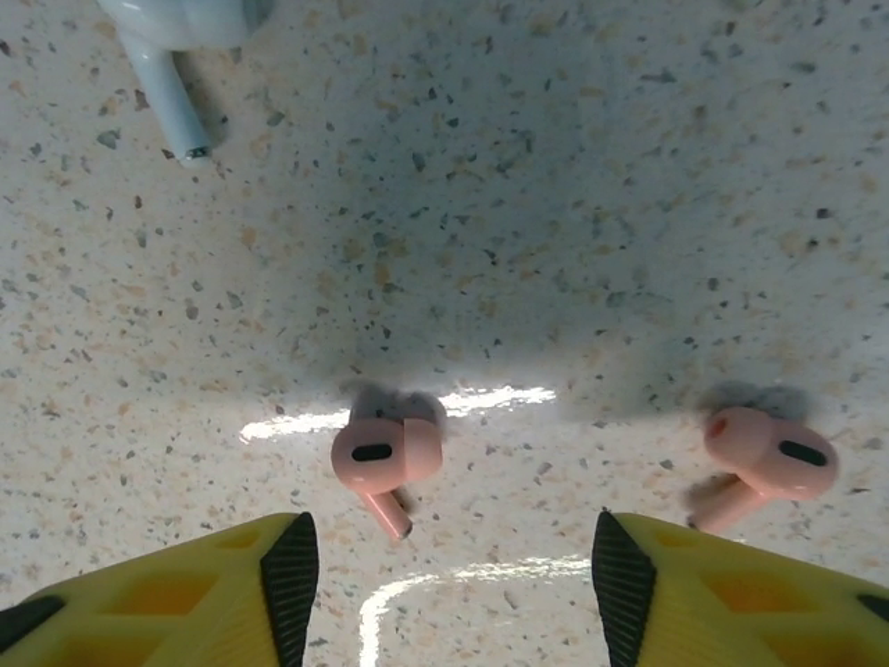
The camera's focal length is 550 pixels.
Which side of the photo, bottom or top, should a crop start from so that the white earbud seen at <156, 28> disappears before the salmon-pink earbud seen at <378, 455>?
top
Which way, leftward or rightward in the camera's view, must the white earbud seen at <156, 28> be slid to knock into the salmon-pink earbud seen at <378, 455>?
rightward
If the wrist camera were aimed at the salmon-pink earbud seen at <378, 455>, which way should it pan to aim at the white earbud seen at <156, 28>, right or left?
left
